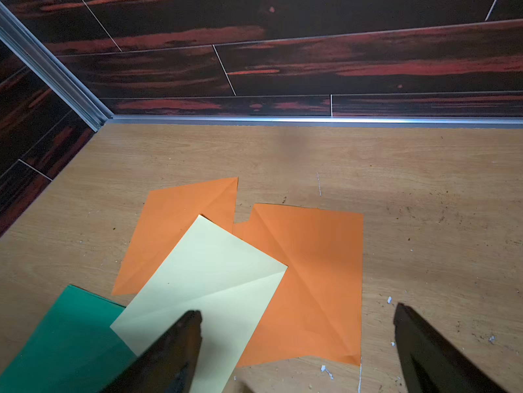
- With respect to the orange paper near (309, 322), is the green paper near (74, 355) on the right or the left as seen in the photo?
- left
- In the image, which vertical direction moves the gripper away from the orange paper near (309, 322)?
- up
